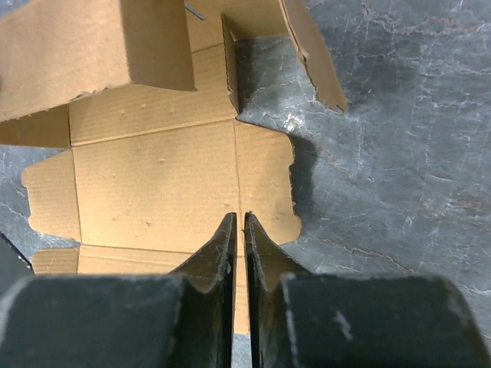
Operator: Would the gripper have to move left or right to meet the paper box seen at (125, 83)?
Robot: left
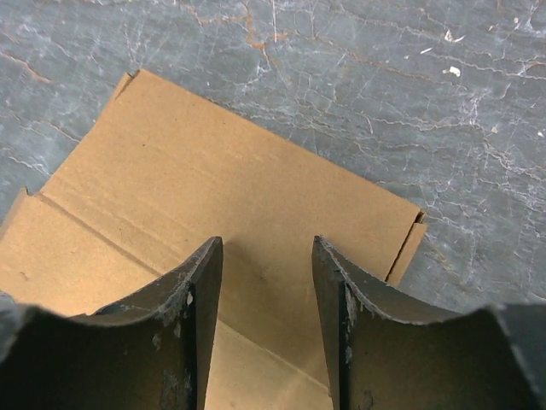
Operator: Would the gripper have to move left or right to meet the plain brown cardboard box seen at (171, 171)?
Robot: left
